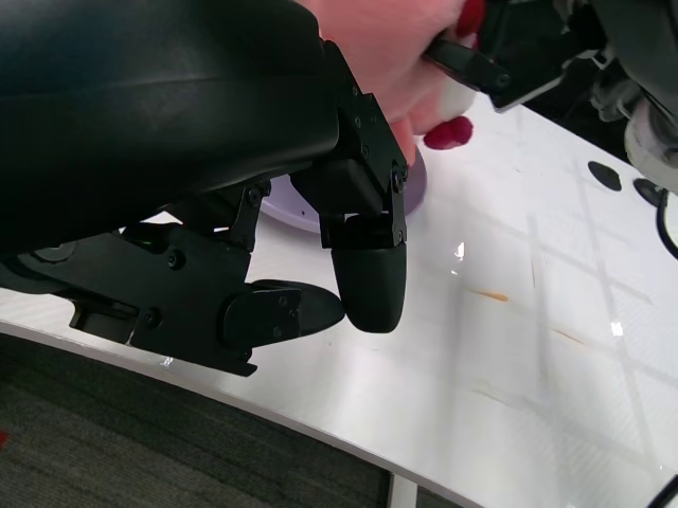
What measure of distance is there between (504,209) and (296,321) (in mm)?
390

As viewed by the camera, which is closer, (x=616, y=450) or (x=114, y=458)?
(x=616, y=450)

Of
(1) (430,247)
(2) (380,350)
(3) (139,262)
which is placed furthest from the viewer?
(1) (430,247)

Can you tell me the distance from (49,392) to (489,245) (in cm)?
84.5

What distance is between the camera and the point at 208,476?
0.796m

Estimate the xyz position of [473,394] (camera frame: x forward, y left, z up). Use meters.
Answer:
(0.293, -0.090, -0.098)

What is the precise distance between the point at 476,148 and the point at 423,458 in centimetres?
37.2

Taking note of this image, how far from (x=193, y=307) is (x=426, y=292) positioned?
264mm

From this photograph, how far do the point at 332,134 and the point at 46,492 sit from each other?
0.905 metres

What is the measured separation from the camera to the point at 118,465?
757mm

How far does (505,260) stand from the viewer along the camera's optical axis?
1.304 feet

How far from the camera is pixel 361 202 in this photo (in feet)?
0.372

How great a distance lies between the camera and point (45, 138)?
0.164 ft

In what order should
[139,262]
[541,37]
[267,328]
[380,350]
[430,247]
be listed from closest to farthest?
[139,262], [267,328], [541,37], [380,350], [430,247]

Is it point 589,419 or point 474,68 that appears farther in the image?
point 589,419

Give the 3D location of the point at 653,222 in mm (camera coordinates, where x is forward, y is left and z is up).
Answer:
(571, -424, 43)

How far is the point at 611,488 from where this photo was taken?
29.3 cm

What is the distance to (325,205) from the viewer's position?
0.113m

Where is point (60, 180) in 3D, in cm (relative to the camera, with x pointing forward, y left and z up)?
(5.2, 3.6, 0.9)

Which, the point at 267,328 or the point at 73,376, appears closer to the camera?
the point at 267,328

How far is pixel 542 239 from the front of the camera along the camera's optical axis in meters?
0.444

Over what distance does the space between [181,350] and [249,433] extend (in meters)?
0.874

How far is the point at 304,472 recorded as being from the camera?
2.838ft
